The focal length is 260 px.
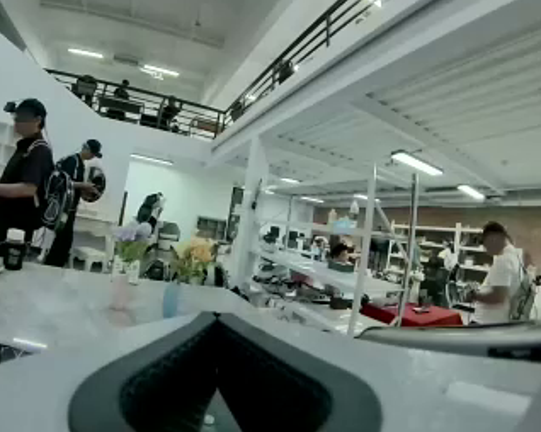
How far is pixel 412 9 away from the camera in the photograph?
1.464 meters

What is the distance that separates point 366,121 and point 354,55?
1.422m

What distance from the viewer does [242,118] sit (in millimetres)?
4134

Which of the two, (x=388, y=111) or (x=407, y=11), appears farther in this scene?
(x=388, y=111)

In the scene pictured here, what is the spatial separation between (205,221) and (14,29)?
6.637 metres

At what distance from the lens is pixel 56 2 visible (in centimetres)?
345.8

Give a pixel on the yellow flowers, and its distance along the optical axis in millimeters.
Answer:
(193, 257), 793 millimeters

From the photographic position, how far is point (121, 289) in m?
0.751

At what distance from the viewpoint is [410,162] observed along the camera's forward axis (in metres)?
3.482

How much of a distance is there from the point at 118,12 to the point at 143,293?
22.046 feet

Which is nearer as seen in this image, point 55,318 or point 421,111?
point 55,318

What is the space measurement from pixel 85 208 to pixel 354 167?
497.5 cm

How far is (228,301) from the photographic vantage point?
1.127 meters

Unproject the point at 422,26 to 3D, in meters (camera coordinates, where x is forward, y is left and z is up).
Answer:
(1.468, -1.149, 1.292)

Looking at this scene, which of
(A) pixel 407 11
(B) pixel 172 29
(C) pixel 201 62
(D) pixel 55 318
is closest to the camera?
(D) pixel 55 318

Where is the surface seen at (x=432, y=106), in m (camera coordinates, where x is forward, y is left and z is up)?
(2.732, -1.971, 1.232)

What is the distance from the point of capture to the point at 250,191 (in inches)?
144.78

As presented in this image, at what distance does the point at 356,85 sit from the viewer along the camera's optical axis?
2.157 metres
